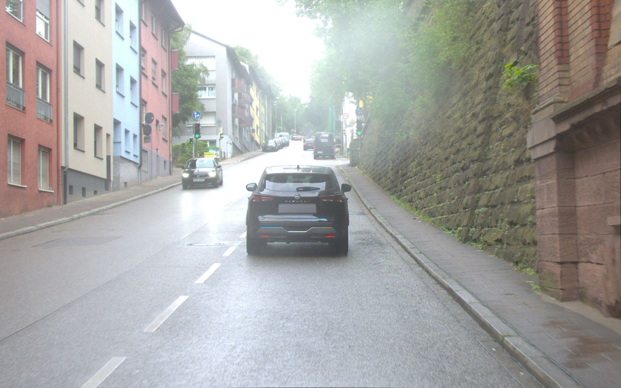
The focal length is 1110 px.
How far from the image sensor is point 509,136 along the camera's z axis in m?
19.7

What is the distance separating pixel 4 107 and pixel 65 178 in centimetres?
756

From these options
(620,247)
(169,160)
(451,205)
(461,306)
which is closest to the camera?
(620,247)

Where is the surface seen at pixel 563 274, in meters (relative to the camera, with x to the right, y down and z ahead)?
(2.78, 0.91, 12.05)

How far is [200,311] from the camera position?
12529mm

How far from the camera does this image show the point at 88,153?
41.6 metres

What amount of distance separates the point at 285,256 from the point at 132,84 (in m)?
34.6

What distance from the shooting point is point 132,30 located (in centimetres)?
5200

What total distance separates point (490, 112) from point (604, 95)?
11.3 m

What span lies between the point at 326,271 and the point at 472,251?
11.5 feet

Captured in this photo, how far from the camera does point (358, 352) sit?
383 inches

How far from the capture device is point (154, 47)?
5945 cm

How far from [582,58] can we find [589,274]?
7.57 feet

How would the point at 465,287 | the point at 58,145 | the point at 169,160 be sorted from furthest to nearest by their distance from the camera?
1. the point at 169,160
2. the point at 58,145
3. the point at 465,287

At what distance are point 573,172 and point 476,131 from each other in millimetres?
12086

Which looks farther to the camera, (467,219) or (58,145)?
(58,145)

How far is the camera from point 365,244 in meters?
22.9

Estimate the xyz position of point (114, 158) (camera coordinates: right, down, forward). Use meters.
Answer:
(-8.16, -1.32, 46.63)

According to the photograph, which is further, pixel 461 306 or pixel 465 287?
pixel 465 287

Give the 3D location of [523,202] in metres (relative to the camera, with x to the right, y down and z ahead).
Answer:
(3.30, 0.19, 17.01)

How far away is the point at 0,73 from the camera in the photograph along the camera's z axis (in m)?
31.5

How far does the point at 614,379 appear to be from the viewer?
8021mm
